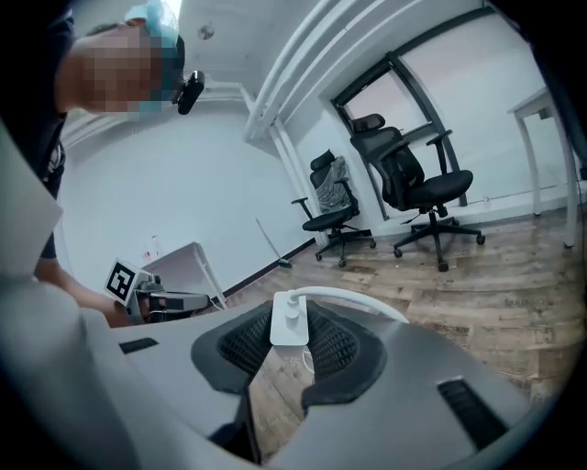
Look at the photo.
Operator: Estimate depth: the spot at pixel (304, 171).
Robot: approx. 1.89m
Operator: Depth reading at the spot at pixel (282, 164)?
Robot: approx. 2.31m
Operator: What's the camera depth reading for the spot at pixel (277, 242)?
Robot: approx. 2.10m
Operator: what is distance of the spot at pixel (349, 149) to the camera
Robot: approx. 1.42m
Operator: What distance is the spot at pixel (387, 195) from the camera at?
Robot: approx. 0.92m
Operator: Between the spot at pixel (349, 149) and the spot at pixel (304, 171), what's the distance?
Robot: approx. 0.70m
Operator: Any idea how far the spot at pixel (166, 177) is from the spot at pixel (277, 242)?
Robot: approx. 1.81m
